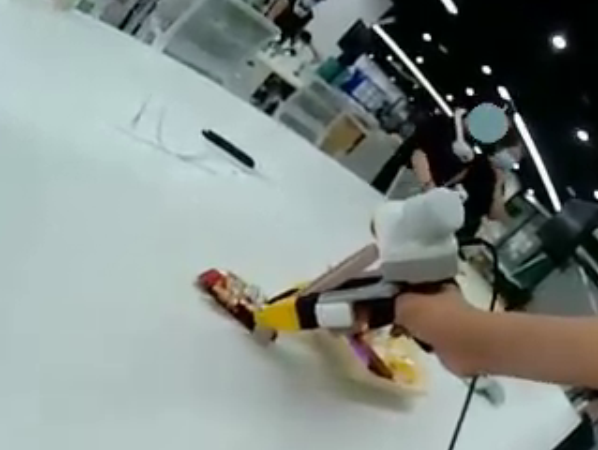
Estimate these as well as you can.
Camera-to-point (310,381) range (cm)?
37.1
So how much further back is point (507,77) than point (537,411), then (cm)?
354.0
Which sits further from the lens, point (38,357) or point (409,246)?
point (409,246)
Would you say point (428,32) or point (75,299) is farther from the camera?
point (428,32)
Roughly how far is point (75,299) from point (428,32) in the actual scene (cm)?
599.5
